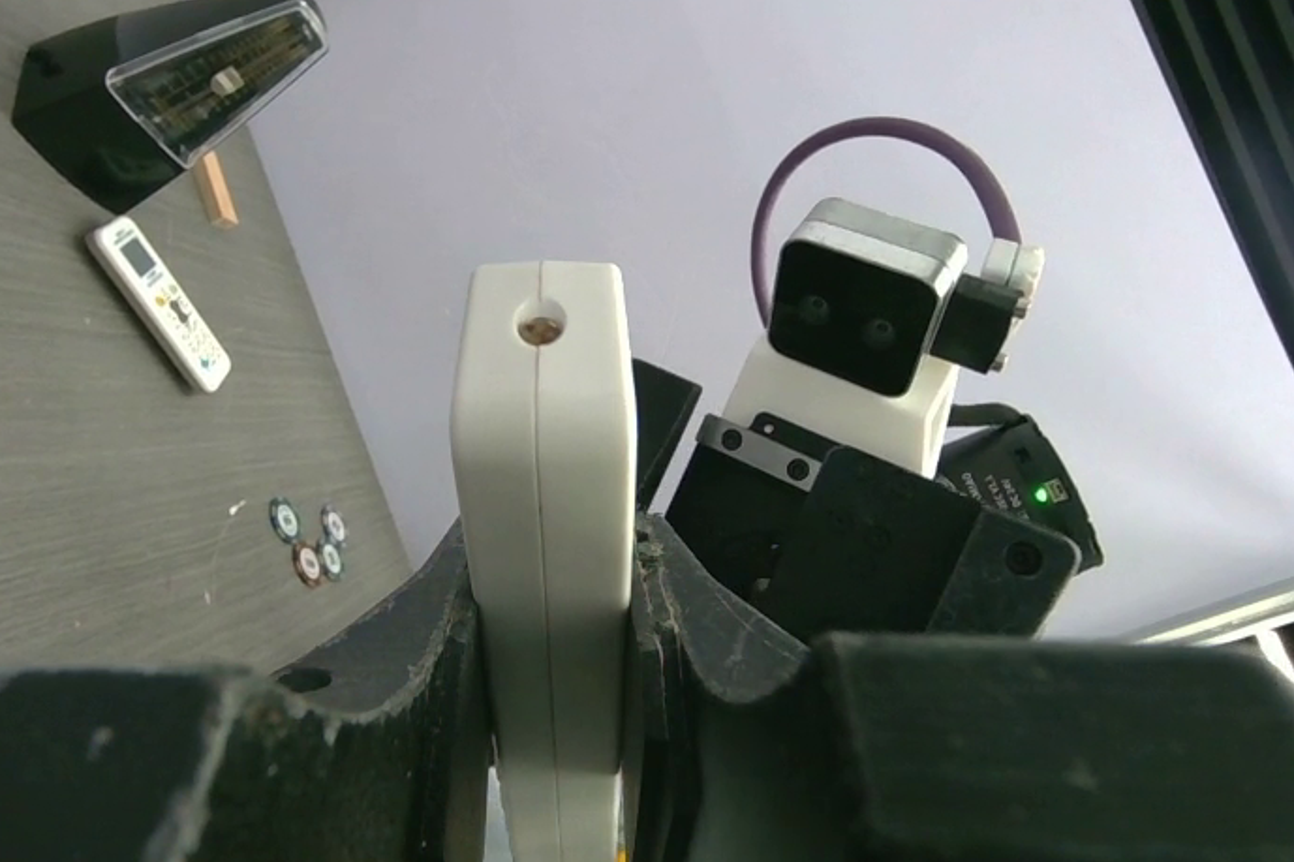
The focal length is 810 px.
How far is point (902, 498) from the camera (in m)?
0.200
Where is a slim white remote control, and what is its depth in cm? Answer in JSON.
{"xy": [123, 248], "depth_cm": 55.0}
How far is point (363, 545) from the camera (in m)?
0.791
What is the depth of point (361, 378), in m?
0.919
